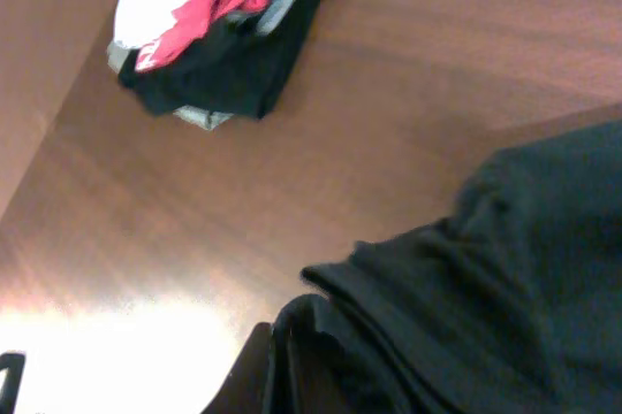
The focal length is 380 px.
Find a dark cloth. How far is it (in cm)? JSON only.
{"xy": [228, 74], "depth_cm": 41.8}
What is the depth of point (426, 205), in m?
0.314
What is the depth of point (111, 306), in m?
0.475
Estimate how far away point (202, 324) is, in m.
0.397
